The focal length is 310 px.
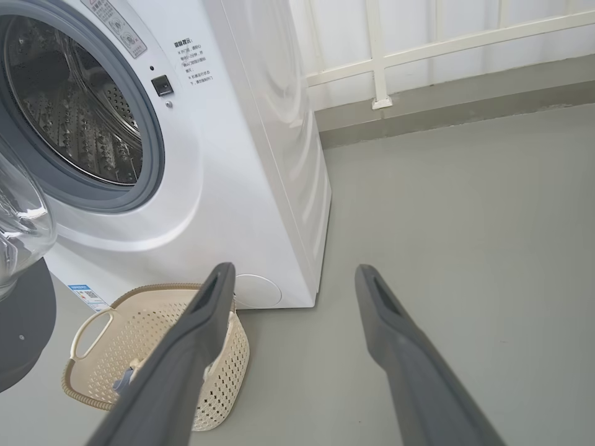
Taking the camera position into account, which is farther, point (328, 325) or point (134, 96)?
point (328, 325)

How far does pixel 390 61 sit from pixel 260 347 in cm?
97.3

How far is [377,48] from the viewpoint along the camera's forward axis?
99.9cm

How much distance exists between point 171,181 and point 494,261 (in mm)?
588

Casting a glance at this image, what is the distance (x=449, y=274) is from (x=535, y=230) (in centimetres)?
20.2

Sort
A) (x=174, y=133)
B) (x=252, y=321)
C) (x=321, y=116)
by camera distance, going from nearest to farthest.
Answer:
(x=174, y=133) → (x=252, y=321) → (x=321, y=116)

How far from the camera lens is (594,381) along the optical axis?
1.289ft

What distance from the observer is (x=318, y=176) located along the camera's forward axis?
2.376 feet

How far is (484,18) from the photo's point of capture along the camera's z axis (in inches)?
37.35

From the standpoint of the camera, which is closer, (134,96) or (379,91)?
(134,96)

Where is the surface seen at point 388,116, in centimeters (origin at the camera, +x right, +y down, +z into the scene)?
(31.0, -36.6, 106.0)

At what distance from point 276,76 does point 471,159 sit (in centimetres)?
64.7

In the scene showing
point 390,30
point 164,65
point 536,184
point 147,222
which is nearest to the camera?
point 164,65

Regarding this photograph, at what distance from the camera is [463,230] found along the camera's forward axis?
66.5cm

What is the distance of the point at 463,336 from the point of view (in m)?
0.488

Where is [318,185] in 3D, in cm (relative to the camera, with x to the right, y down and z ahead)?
(4.9, -8.6, 71.5)

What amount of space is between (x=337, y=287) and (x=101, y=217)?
47.0 cm

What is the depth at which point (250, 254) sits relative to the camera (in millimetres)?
512

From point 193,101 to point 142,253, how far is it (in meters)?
0.328

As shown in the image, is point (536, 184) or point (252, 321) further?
point (536, 184)

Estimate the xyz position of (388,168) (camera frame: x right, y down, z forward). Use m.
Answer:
(0.275, -0.165, 0.937)

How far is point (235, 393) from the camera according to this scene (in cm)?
48.6

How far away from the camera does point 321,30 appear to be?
1.018 metres
